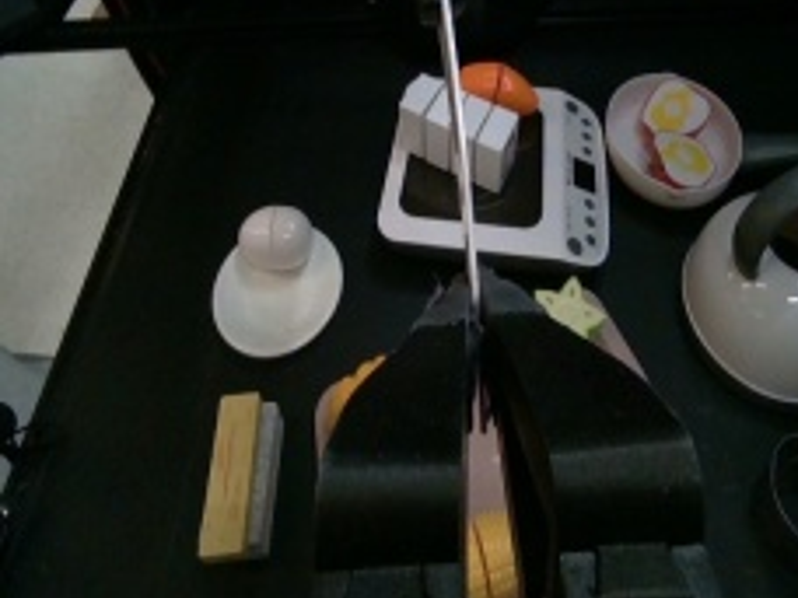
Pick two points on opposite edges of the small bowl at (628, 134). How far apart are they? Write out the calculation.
Physical size ~ 12.8 cm
Opposite edges: (607, 141), (740, 141)
Apparent size = 740 - 607 = 133 px
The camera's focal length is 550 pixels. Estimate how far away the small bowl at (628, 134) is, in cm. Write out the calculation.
Distance = focal length * physical size / apparent size = 550 * 12.8 / 133 = 52.9 cm
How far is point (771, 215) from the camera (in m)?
0.382
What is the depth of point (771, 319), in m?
0.391
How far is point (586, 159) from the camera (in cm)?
52.9
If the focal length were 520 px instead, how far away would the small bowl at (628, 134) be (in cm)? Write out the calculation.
Distance = focal length * physical size / apparent size = 520 * 12.8 / 133 = 50.0 cm
